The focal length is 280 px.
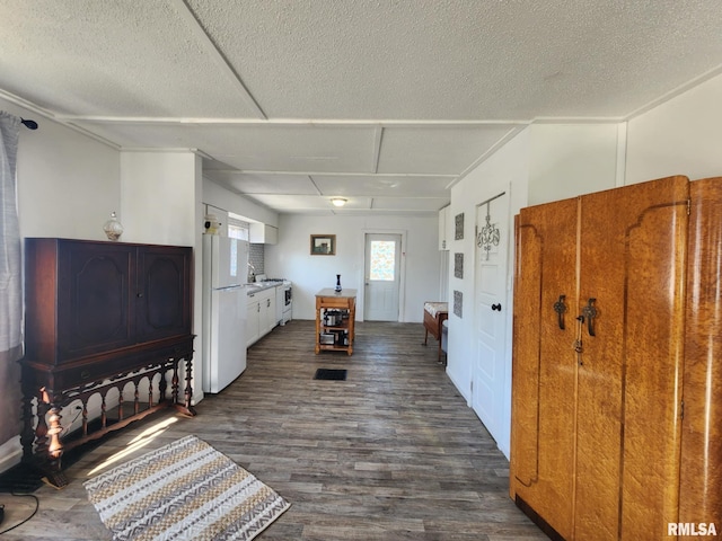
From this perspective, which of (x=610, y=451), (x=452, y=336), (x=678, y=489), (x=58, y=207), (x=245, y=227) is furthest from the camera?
(x=245, y=227)

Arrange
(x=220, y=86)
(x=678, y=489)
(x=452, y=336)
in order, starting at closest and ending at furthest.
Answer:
(x=678, y=489)
(x=220, y=86)
(x=452, y=336)

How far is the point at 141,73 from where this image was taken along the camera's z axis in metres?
1.46

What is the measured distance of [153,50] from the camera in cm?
128

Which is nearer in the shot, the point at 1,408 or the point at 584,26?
the point at 584,26

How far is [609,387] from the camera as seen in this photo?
1.15 metres

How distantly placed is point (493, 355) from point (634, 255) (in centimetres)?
145

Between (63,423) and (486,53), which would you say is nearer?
(486,53)

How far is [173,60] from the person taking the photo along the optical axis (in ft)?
4.41

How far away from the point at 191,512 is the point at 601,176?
10.6ft

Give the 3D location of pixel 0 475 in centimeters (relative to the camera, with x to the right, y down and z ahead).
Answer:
(-224, 127, 172)

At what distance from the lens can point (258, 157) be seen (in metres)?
2.61

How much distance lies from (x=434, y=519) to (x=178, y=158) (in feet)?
10.9

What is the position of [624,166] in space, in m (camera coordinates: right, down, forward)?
(1.72, -0.68, 1.80)

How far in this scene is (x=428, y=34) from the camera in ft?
3.72

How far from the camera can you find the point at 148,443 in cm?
210

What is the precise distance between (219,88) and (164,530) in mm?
2389

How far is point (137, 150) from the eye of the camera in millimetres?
2514

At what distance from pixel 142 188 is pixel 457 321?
3448 millimetres

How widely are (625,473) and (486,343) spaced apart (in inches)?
52.7

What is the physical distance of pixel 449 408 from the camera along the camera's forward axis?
2.69 meters

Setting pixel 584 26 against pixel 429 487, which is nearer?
pixel 584 26

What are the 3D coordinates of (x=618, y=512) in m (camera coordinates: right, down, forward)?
(1.03, 0.97, 1.11)
